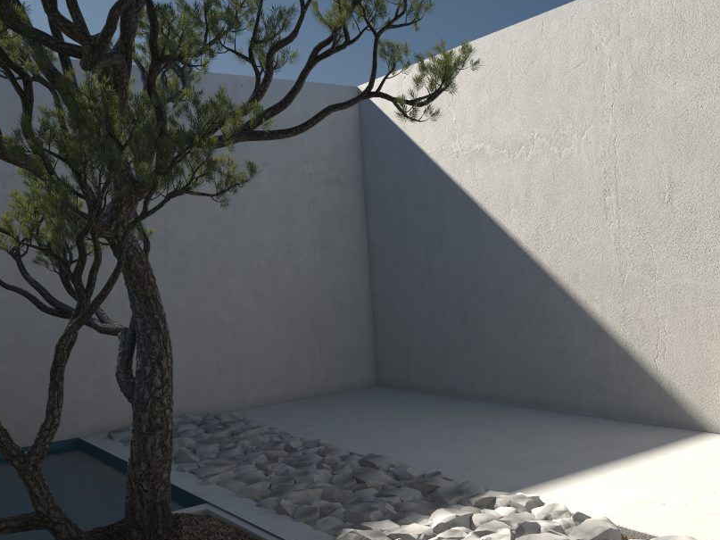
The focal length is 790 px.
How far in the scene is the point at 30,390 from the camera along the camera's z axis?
18.4ft

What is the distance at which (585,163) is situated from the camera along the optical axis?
5.21 meters

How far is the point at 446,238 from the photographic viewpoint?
6.39 meters

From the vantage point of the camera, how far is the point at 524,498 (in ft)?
11.3

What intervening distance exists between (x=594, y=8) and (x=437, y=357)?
294cm

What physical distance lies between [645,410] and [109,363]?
3.82m

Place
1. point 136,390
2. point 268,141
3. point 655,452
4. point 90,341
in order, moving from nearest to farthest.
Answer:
point 136,390 < point 655,452 < point 90,341 < point 268,141

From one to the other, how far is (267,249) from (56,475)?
258cm

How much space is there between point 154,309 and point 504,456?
2194 millimetres

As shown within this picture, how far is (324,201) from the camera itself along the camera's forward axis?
7.05 meters

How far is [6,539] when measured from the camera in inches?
144

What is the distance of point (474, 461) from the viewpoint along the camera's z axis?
4290 mm

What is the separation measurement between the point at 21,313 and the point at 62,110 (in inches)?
135

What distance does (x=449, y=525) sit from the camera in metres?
3.19

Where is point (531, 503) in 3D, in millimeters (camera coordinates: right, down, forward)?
(753, 1027, 3411)

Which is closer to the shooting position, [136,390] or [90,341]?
[136,390]

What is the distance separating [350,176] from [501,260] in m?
1.92

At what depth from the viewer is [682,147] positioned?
182 inches

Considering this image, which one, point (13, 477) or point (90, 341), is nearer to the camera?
point (13, 477)

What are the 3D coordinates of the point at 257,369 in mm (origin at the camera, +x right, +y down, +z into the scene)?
(-861, 832, 6616)

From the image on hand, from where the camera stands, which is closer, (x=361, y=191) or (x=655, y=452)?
(x=655, y=452)

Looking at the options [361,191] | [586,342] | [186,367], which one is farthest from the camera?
[361,191]

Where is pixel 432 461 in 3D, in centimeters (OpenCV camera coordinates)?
(40, 106, 435)
